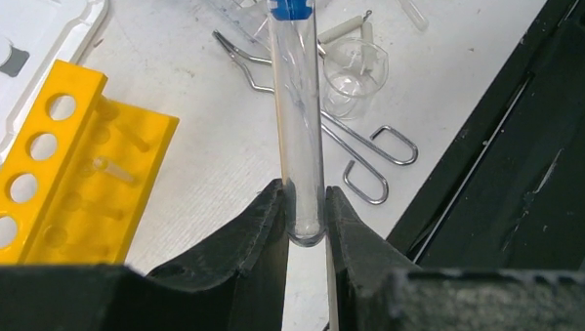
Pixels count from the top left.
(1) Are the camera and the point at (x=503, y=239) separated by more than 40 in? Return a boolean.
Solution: False
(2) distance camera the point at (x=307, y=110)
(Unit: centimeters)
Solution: It's about 11.6 cm away.
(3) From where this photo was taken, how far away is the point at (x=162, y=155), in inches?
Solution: Roughly 16.0 in from the viewpoint.
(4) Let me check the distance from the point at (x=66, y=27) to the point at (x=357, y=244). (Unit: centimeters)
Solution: 44.2 cm
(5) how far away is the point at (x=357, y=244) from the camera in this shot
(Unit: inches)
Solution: Its depth is about 3.5 in.
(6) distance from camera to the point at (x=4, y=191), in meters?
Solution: Estimated at 0.309 m.
